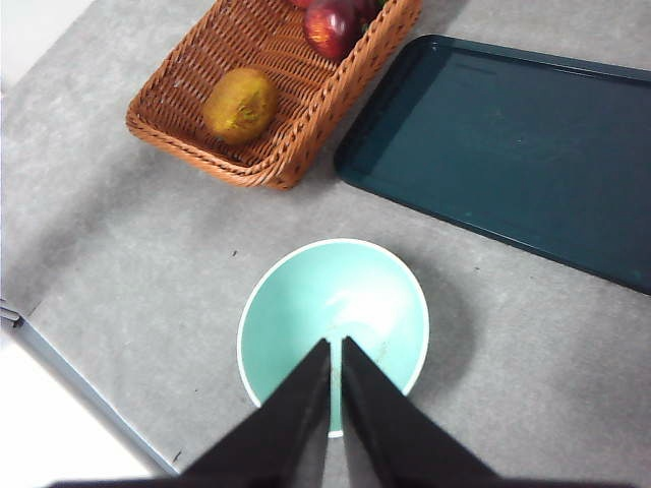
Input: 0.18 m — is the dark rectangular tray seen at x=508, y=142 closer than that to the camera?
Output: No
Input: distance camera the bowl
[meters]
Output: 0.329 m
